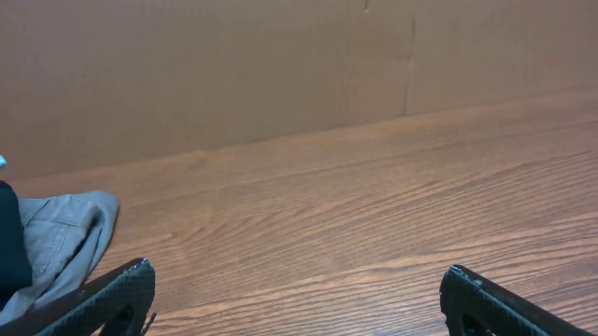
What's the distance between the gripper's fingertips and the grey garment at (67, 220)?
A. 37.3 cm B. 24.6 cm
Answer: A
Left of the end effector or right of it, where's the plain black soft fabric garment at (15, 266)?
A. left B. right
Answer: A
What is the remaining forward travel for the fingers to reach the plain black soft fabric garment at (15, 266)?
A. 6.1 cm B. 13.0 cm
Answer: B
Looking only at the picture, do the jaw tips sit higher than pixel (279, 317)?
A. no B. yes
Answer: B
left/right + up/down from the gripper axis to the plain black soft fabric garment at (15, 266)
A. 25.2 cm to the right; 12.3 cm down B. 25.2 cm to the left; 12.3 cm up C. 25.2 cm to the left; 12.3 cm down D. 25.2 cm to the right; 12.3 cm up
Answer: C
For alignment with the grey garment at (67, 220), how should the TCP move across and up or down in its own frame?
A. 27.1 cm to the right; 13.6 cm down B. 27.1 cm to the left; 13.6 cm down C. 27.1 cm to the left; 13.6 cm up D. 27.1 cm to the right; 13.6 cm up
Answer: B
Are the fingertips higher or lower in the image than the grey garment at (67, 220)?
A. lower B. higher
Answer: A
